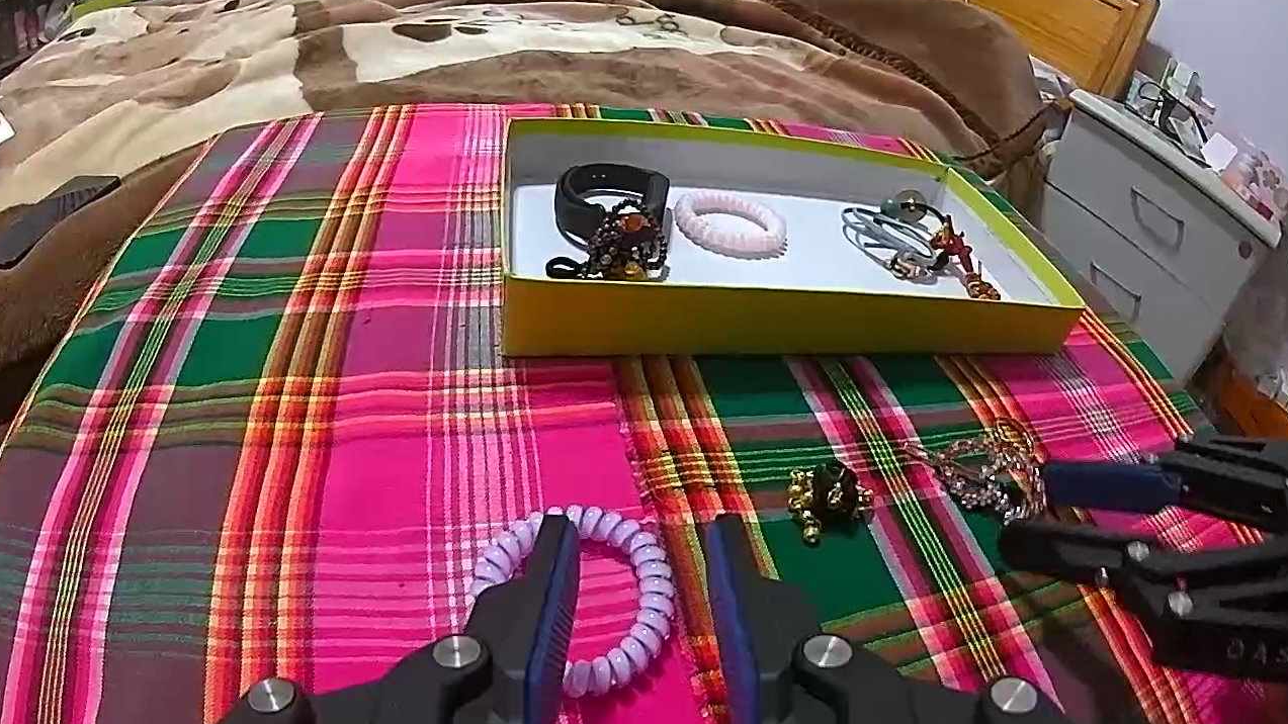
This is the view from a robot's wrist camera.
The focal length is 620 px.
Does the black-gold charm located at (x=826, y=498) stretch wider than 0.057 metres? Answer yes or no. No.
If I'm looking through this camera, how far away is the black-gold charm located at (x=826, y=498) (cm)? 18.2 centimetres.
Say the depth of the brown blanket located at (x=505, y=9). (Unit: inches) 35.0 inches.
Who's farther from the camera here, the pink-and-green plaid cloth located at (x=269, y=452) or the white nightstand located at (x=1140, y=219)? The white nightstand.
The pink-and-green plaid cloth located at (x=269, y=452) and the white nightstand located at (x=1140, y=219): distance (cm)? 105.1 centimetres.
